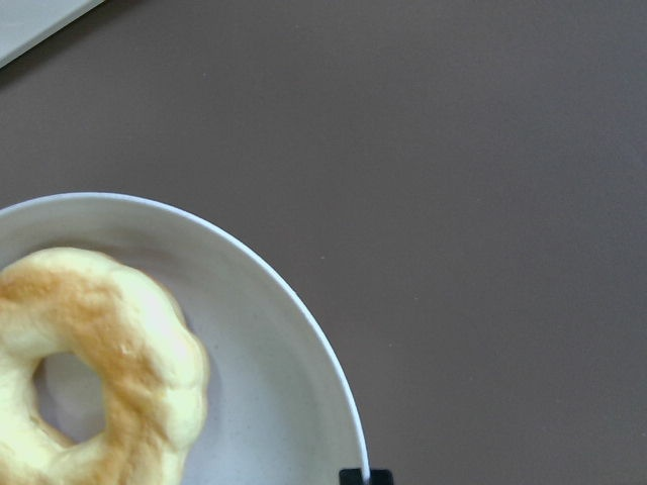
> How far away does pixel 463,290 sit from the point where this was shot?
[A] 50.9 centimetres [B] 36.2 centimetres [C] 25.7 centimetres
[C] 25.7 centimetres
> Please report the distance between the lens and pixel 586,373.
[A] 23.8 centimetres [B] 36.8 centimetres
[A] 23.8 centimetres
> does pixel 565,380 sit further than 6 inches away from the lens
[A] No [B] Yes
[B] Yes
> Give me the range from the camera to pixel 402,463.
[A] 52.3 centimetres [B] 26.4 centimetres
[B] 26.4 centimetres
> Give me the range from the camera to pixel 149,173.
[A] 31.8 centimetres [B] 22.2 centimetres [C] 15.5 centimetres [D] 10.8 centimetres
[A] 31.8 centimetres
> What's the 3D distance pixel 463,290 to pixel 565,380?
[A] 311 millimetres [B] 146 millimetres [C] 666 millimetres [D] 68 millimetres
[D] 68 millimetres
